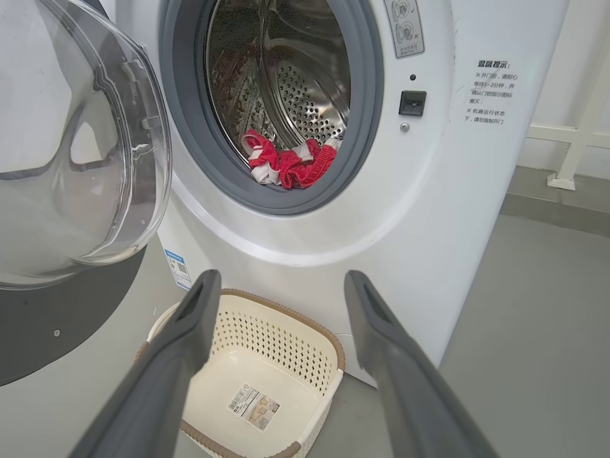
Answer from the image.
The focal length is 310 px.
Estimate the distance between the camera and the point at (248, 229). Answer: It's about 53.5 centimeters away.
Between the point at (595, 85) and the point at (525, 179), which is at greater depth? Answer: That would be the point at (525, 179).
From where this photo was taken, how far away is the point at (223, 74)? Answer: It's about 54.3 centimeters away.
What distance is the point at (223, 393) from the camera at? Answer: It's roughly 54.6 centimeters from the lens.
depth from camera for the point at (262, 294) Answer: 57.5 centimeters, roughly.
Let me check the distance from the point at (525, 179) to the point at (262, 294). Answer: Approximately 104.5 centimeters.
